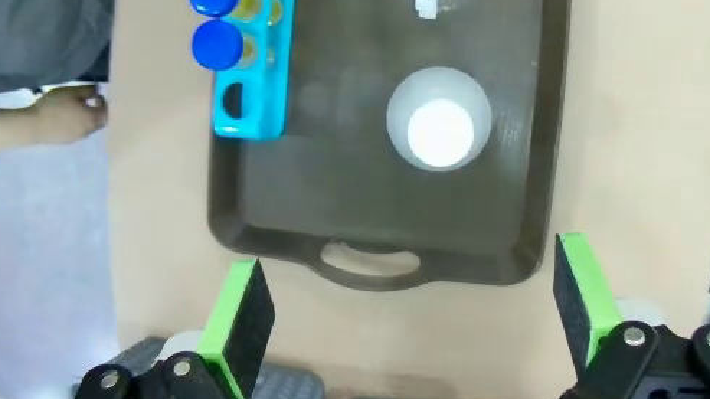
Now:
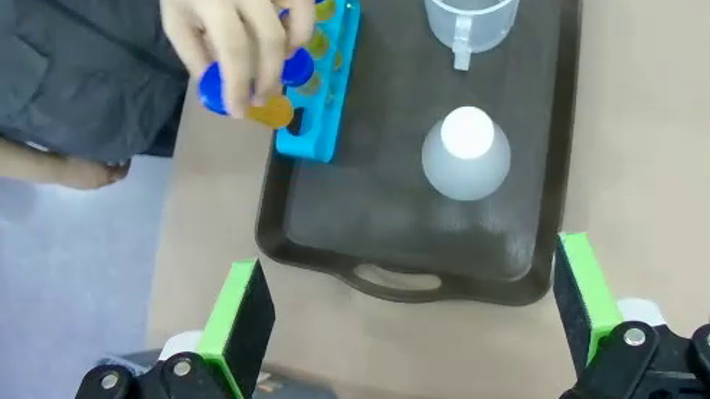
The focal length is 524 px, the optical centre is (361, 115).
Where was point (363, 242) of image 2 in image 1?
[329, 220]
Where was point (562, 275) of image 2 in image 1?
on the gripper
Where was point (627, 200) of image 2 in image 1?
[625, 158]
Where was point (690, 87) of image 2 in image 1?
[699, 23]
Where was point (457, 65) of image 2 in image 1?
[422, 13]
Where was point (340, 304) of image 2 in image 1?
[312, 286]
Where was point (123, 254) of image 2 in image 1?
[95, 186]
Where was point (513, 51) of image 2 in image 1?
out of view
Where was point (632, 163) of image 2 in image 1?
[632, 115]
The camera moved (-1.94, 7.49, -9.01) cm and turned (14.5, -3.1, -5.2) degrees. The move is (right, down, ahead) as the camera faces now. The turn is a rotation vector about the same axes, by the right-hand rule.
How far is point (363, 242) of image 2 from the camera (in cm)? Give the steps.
Same point in image 1: (329, 220)
Lens distortion: small
With the camera's turn undone = (329, 220) rotated by (-14.5, 3.1, 5.2) degrees = (339, 366)
Disparity in y = 366 - 242 = 124 px
Pixels from centre = 366 - 115 = 251 px
Depth = (focal length · move down - pixels from centre · move ahead) / disparity = (524 · 7.49 - 251 · (-9.01)) / 124 = (3924.76 - (-2261.51)) / 124 = 6186.27 / 124 = 49.9 cm
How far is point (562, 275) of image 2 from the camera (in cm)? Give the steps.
Same point in image 1: it moves with the camera, so can't triangulate
Depth by eye ≈ 12.3 cm
